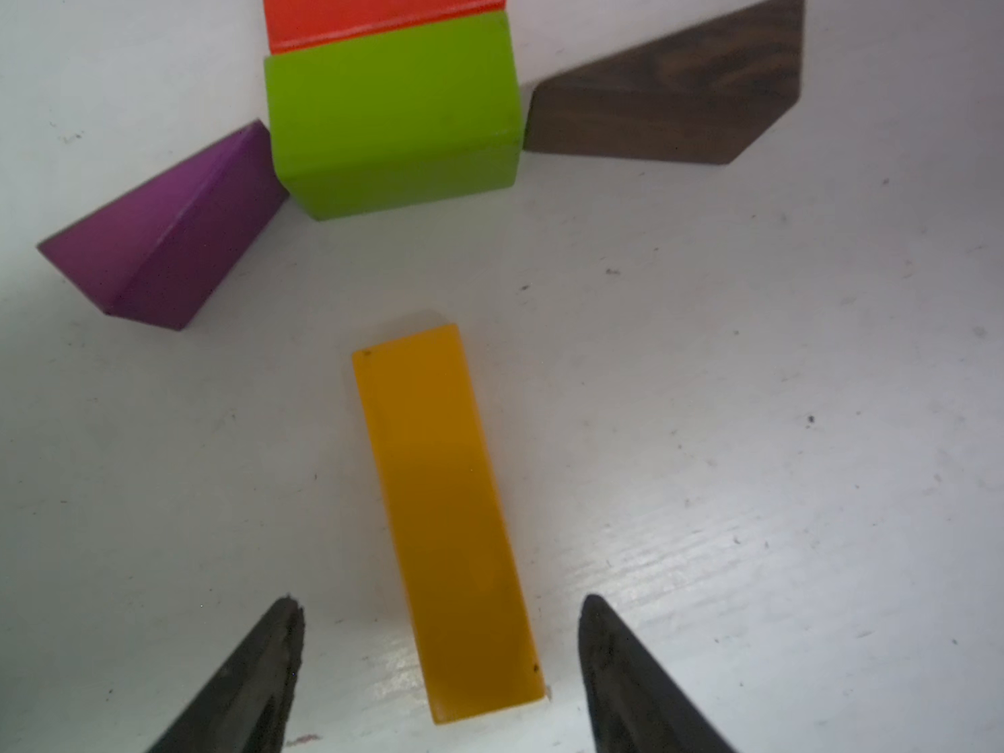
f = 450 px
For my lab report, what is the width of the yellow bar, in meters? That'd be about 0.029 m.
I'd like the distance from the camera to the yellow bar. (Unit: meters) Estimated at 0.115 m.
